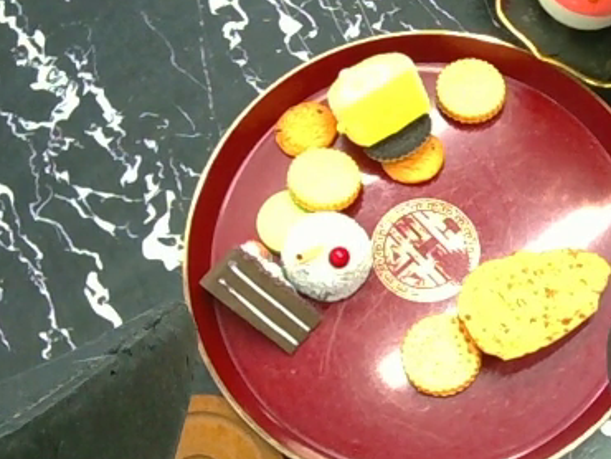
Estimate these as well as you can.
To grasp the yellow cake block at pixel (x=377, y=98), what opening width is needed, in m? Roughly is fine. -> About 0.06 meters.
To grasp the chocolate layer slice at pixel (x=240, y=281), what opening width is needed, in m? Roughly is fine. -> About 0.03 meters.
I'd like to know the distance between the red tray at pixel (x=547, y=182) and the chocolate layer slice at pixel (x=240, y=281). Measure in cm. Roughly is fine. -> About 21 centimeters.
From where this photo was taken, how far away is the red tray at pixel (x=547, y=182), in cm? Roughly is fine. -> About 48 centimeters.
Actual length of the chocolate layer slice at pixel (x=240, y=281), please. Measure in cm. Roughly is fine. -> About 7 centimeters.
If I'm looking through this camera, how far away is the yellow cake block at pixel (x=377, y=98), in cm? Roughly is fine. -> About 45 centimeters.
